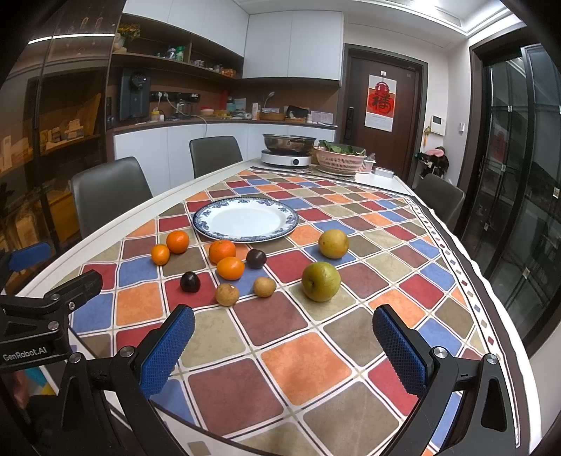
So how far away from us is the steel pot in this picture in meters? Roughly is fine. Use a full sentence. The distance from the camera to the steel pot is 0.90 m.
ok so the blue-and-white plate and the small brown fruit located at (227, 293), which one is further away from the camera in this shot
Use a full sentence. Of the blue-and-white plate and the small brown fruit located at (227, 293), the camera is farther from the blue-and-white plate.
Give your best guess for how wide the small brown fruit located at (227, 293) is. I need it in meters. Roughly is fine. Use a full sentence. Width-wise, the small brown fruit located at (227, 293) comes in at 0.03 m.
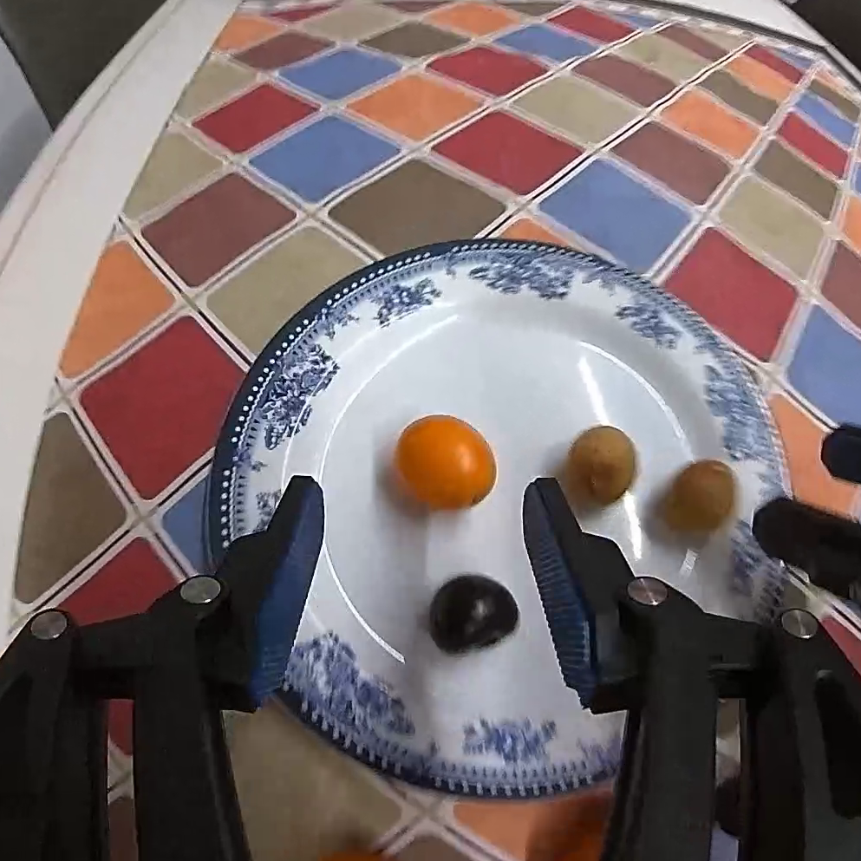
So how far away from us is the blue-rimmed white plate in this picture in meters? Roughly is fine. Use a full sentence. The distance from the camera to the blue-rimmed white plate is 0.22 m.
